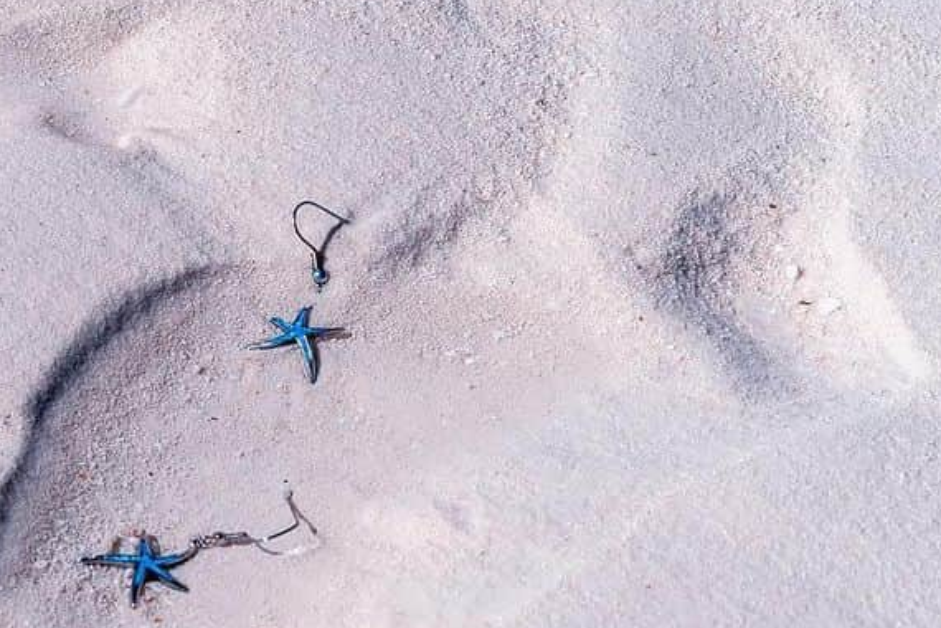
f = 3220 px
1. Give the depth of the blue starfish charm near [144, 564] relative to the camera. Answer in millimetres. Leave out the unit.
727
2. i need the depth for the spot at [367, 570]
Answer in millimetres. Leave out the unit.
726
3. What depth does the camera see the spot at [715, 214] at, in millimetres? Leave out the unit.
788
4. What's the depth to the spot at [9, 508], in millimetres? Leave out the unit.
736
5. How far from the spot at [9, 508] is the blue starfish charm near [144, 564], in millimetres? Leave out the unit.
34
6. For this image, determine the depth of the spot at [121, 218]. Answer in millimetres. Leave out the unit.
787
